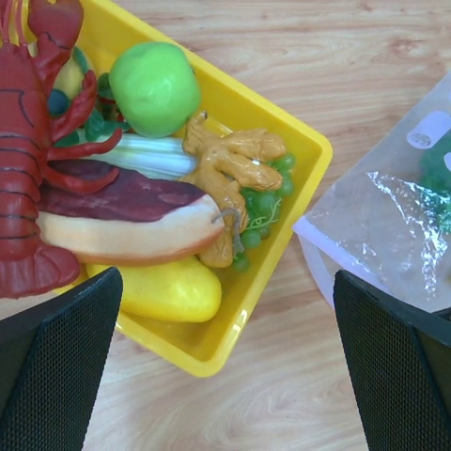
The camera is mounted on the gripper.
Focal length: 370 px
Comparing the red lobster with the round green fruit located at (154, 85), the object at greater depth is the round green fruit.
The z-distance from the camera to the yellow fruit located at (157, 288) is thirty centimetres.
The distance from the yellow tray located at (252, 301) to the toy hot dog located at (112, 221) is thirteen centimetres.
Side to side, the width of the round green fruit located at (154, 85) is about seven centimetres.
